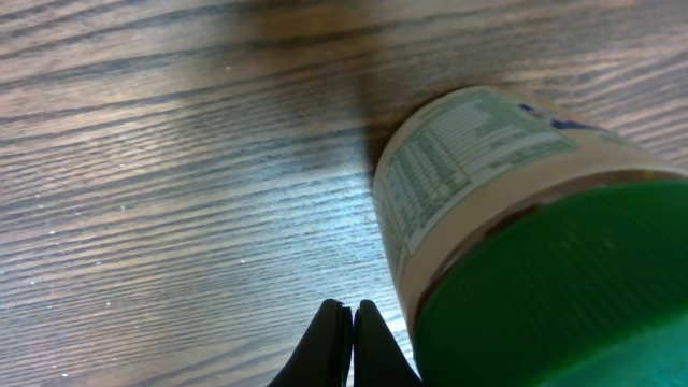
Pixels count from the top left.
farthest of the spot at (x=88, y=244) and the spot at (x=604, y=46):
The spot at (x=88, y=244).
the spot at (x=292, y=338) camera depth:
16.2 centimetres.
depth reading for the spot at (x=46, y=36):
9.0 centimetres.
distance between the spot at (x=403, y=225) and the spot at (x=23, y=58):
10.9 centimetres.
